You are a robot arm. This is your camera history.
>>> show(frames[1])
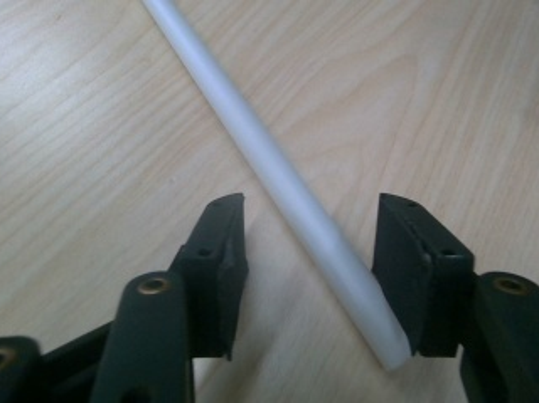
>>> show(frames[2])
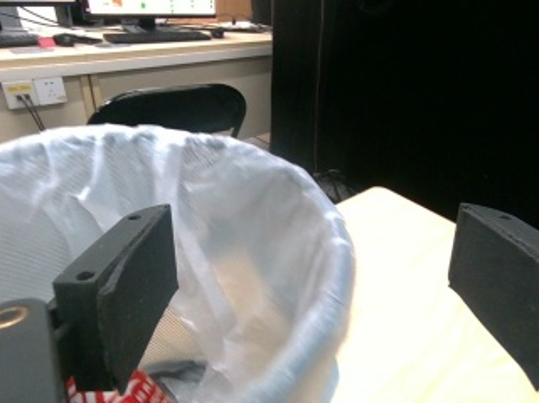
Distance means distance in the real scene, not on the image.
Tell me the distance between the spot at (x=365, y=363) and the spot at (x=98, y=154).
I'd say 354mm.

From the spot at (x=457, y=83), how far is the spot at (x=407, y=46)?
Roughly 232mm in a straight line.

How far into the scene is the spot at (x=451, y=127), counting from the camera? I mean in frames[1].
Close to 136mm.

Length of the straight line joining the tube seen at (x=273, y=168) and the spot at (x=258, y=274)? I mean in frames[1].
Roughly 36mm.

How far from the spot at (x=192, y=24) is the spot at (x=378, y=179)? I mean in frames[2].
Estimated: 1169mm.

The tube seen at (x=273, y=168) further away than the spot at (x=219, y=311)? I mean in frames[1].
yes

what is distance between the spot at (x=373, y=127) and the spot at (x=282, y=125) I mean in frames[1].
34mm

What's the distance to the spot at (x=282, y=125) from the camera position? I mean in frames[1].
The spot at (x=282, y=125) sits about 135mm away.

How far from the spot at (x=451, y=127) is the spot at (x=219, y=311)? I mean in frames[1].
Looks like 113mm.

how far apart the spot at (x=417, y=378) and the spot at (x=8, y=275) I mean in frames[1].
~118mm

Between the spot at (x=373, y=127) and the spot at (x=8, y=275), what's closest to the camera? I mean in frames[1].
The spot at (x=8, y=275), I think.

